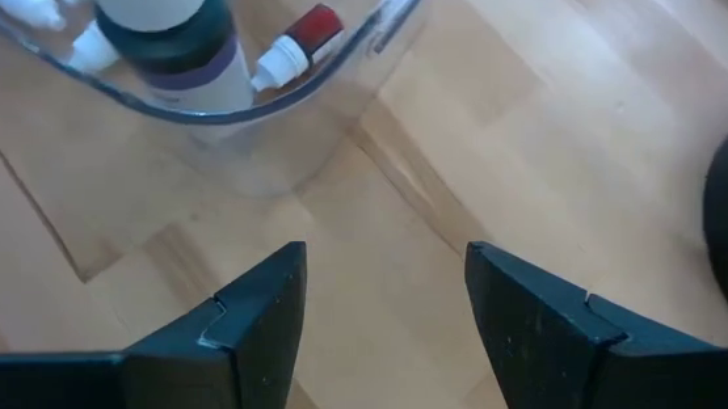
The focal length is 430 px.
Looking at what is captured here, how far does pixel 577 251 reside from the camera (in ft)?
0.630

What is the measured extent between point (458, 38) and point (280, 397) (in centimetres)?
18.7

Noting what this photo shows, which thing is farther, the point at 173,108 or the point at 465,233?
the point at 465,233

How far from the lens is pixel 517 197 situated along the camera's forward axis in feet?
0.641

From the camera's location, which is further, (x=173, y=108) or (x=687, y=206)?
(x=687, y=206)

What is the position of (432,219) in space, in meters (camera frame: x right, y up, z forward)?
(0.030, -0.006, 0.189)

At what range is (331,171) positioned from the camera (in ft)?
0.621

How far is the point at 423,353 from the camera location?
175 mm

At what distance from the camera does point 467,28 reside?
0.215 m

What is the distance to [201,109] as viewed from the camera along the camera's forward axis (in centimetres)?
13.4

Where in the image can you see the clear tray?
[332, 63]

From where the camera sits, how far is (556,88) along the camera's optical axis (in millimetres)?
211

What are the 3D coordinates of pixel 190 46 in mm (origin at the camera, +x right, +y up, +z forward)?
(-41, 38, 101)

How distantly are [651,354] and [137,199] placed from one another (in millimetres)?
182

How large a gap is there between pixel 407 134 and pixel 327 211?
2.04 inches

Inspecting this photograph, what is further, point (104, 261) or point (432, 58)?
point (432, 58)

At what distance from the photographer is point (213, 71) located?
0.115 m

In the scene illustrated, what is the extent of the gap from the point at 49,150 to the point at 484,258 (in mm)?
185
